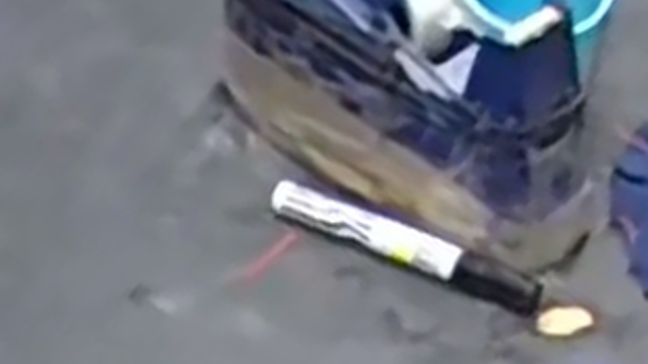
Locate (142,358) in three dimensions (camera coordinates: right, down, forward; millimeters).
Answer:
(-78, 76, 690)

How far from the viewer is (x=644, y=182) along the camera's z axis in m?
0.75

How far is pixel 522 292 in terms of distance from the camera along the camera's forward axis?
0.70 metres

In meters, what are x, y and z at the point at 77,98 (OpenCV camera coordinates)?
(-0.124, -0.042, 0.815)

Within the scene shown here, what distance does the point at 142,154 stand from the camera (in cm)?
77.3

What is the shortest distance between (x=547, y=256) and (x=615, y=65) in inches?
6.35

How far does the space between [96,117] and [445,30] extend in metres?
0.19

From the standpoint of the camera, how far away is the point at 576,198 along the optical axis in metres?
0.72

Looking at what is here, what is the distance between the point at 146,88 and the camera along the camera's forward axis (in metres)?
0.81

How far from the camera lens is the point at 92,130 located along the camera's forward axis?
0.79m

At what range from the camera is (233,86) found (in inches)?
31.53

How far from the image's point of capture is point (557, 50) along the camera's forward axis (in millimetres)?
676

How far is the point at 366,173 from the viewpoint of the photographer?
740 millimetres

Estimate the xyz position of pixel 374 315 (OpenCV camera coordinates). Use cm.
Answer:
(2.2, 5.8, 70.3)

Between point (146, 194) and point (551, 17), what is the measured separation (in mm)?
211

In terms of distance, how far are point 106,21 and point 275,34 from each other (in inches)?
5.55

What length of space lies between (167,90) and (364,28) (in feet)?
0.42

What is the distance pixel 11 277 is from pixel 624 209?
0.28 metres
